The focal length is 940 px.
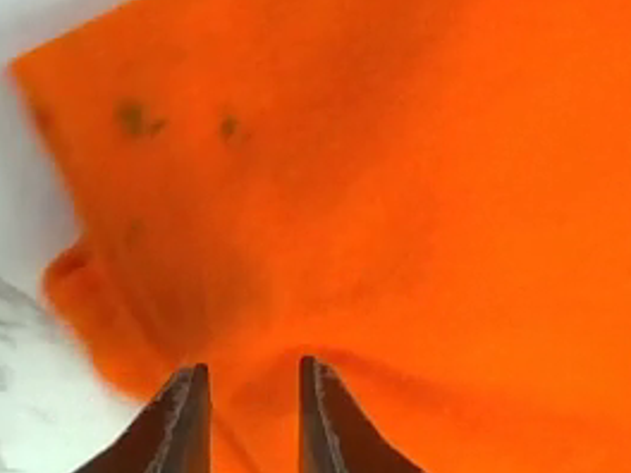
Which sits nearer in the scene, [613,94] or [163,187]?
[163,187]

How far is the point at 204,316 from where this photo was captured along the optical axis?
0.538ft

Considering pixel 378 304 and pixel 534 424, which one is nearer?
pixel 378 304

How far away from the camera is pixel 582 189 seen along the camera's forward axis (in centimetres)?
18.0

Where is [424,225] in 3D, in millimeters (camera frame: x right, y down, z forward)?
(19, -2, 170)

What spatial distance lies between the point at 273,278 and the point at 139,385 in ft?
0.106

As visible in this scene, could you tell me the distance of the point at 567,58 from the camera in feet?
0.559

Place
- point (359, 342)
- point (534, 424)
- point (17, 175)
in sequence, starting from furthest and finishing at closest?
point (534, 424), point (359, 342), point (17, 175)

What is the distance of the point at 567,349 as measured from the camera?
191mm

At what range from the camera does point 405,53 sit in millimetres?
160

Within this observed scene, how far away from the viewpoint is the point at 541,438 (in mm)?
199

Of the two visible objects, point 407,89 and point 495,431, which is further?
point 495,431

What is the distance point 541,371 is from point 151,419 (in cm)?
9.8

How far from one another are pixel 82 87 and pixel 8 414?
0.202 ft

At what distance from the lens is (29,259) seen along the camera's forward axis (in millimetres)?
158

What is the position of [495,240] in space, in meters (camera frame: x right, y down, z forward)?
(0.033, 0.001, 0.176)

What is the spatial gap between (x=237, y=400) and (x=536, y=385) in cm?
6.2

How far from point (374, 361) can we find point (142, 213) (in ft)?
0.173

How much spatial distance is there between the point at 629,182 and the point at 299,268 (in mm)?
68

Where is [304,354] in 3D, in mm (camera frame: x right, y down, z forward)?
(-2, 22, 172)

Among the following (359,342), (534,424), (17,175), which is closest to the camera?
(17,175)

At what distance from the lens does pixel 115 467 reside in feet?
0.327

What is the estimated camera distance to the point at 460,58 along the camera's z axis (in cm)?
16.3
